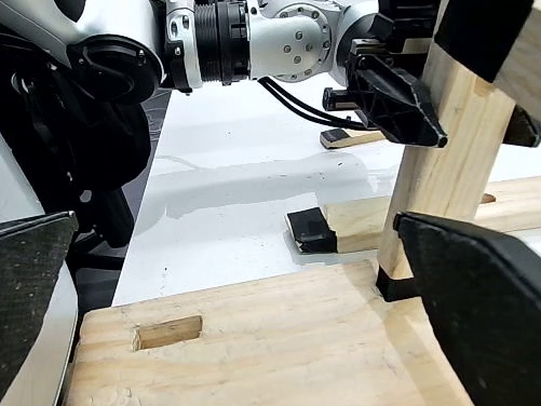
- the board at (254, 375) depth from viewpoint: 16.4 cm
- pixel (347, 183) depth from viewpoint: 32.5 cm
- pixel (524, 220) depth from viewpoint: 26.2 cm
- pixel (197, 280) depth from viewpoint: 24.4 cm
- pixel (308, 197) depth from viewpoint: 31.5 cm
